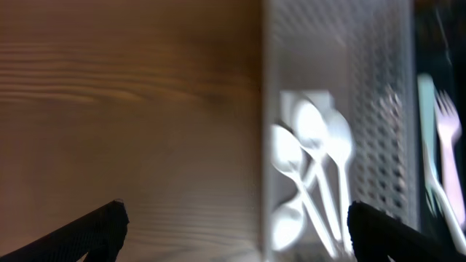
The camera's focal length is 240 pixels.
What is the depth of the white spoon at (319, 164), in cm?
29.3
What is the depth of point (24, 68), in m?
0.297
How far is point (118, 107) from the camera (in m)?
0.295
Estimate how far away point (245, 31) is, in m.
0.299
